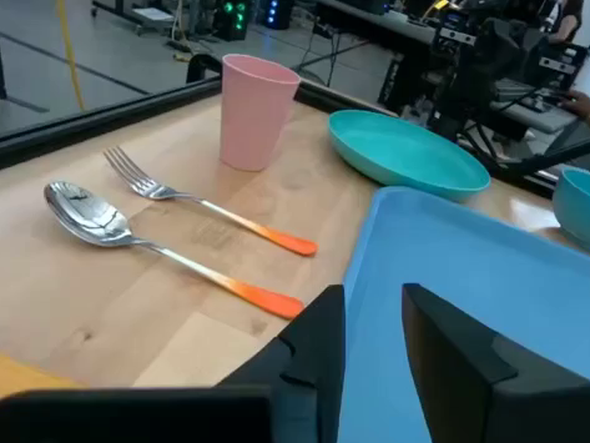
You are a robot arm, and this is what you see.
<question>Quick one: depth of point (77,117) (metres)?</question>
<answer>0.427 metres</answer>
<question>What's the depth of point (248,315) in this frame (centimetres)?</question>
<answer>28.6 centimetres</answer>
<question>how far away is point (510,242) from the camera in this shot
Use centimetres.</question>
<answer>45.8 centimetres</answer>
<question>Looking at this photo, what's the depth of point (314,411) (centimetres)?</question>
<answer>5.5 centimetres</answer>
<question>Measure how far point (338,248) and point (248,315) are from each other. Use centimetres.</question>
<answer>12.6 centimetres</answer>
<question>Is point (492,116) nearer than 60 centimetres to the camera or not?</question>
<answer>No</answer>
